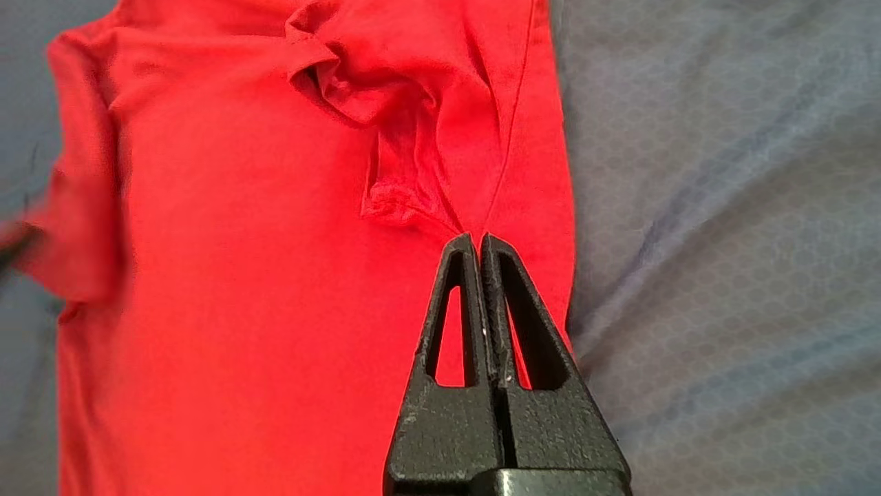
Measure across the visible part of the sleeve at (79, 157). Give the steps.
Physical span: about 19.7 cm
Endpoints: (66, 299), (89, 55)
Apparent span = sqrt((89 - 66)^2 + (299 - 55)^2) = 245 px
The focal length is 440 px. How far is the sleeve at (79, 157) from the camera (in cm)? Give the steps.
Depth = focal length * physical span / apparent span = 440 * 19.7 / 245 = 35.4 cm
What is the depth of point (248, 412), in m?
0.278
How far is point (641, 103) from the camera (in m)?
0.207
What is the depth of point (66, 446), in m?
0.341
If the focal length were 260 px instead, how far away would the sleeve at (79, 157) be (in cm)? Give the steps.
Depth = focal length * physical span / apparent span = 260 * 19.7 / 245 = 20.9 cm
